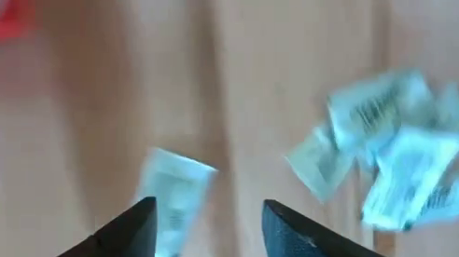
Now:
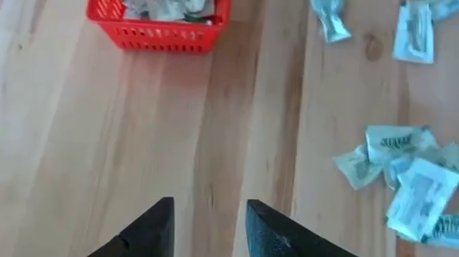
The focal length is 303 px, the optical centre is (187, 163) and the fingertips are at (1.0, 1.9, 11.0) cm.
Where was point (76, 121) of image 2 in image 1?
out of view
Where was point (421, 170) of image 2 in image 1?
[407, 146]
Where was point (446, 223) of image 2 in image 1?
[434, 196]
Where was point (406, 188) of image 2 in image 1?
[387, 174]
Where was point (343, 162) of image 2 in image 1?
[301, 160]
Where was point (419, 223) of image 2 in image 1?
[402, 209]
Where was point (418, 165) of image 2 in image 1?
[404, 139]
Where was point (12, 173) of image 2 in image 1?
out of view
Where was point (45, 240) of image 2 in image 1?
out of view
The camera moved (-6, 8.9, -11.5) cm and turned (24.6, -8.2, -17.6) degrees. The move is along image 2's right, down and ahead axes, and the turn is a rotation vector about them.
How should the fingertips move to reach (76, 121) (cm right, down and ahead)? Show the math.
In image 1: out of view, so can't triangulate
Depth ≈ 27.1 cm
Right of the camera = (x - centre x) × depth / focal length = (76 - 187) × 27.1 / 303 = -9.9 cm
Down from the camera = (y - centre y) × depth / focal length = (121 - 163) × 27.1 / 303 = -3.8 cm
Offset = (right, down, depth) - fingertips = (-9.9, -3.8, 27.1) - (1.0, 1.9, 11.0) = (-10.9, -5.7, 16.1) cm
Between the fingers? no
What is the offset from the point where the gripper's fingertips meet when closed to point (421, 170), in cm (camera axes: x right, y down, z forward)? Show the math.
In image 1: (407, 146)
Lens distortion: small
With the camera's turn undone = (407, 146) rotated by (-24.6, 8.2, 17.6) degrees = (490, 386)
Disparity in y = 386 - 170 = 216 px
Pixels from centre = 386 - 163 = 223 px
Depth = (focal length × move down - pixels from centre × move ahead) / disparity = (303 × 8.9 - 223 × (-11.5)) / 216 = (2696.7 - (-2564.5)) / 216 = 5261.2 / 216 = 24.4 cm
Right of the camera ≈ 19.1 cm
Down from the camera ≈ 0.6 cm
Offset = (right, down, depth) - fingertips = (19.1, 0.6, 24.4) - (1.0, 1.9, 11.0) = (18.1, -1.3, 13.4) cm
Between the fingers? no
